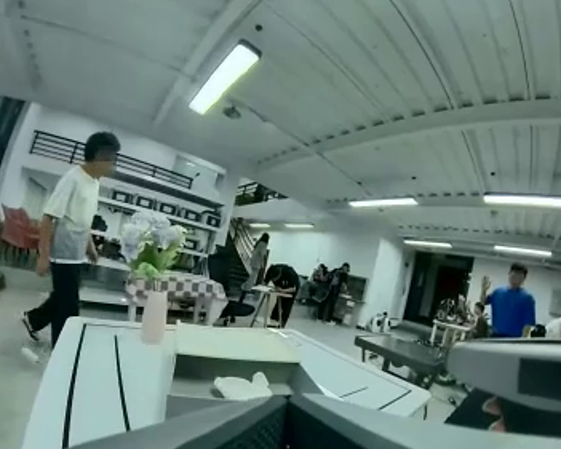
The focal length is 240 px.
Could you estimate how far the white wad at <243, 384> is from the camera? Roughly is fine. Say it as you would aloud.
one foot

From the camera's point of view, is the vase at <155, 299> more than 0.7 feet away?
yes

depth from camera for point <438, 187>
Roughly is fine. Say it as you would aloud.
eleven feet

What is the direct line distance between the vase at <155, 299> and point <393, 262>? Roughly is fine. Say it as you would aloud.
seventeen feet

